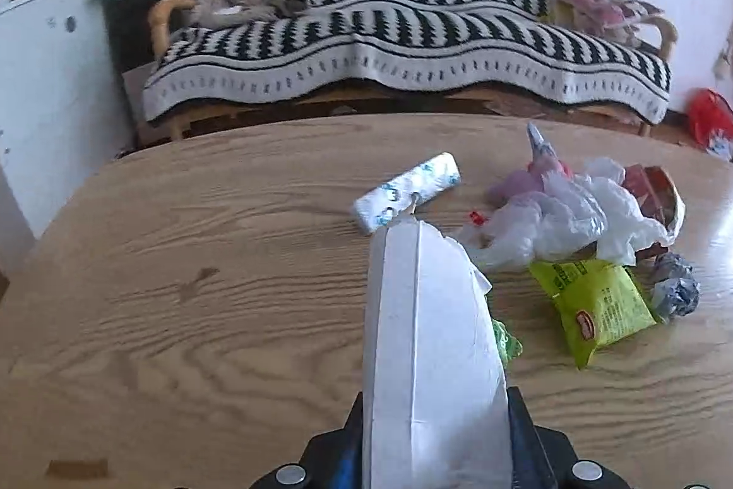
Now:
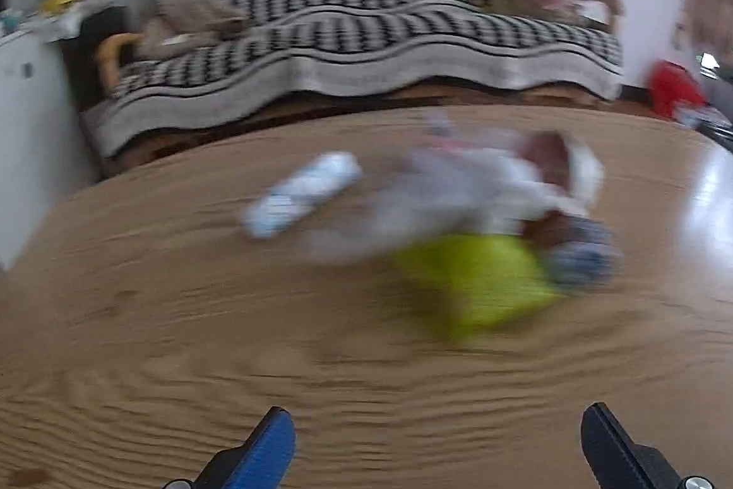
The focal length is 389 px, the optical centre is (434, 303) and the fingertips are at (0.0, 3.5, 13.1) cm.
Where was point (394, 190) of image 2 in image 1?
[523, 206]
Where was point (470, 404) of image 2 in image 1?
[592, 416]
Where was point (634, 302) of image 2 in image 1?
[709, 334]
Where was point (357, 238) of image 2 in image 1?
[486, 248]
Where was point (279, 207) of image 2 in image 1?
[389, 202]
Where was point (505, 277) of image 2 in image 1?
[626, 303]
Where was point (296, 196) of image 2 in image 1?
[403, 193]
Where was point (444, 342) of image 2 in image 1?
[570, 357]
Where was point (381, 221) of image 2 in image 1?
[511, 236]
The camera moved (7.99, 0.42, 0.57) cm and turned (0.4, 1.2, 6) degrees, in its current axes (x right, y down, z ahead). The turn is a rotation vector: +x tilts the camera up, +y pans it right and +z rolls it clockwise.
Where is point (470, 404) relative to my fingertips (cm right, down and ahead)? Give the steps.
In image 1: (592, 416)
Lens distortion: too large to triangulate
Depth ~ 22.1 cm
Right of the camera ~ 2.1 cm
Down from the camera ~ 5.9 cm
From the fingertips = (right, down, depth) - fingertips = (2.1, 5.9, 22.1) - (0.0, 3.5, 13.1) = (2.1, 2.4, 9.0) cm
Between the fingers? no
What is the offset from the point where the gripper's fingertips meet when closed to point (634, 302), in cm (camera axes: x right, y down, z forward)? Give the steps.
In image 1: (709, 334)
Lens distortion: too large to triangulate
Depth ~ 27.6 cm
Right of the camera ~ 15.7 cm
Down from the camera ~ 0.0 cm
From the fingertips = (right, down, depth) - fingertips = (15.7, 0.0, 27.6) - (0.0, 3.5, 13.1) = (15.7, -3.5, 14.5) cm
Between the fingers? no
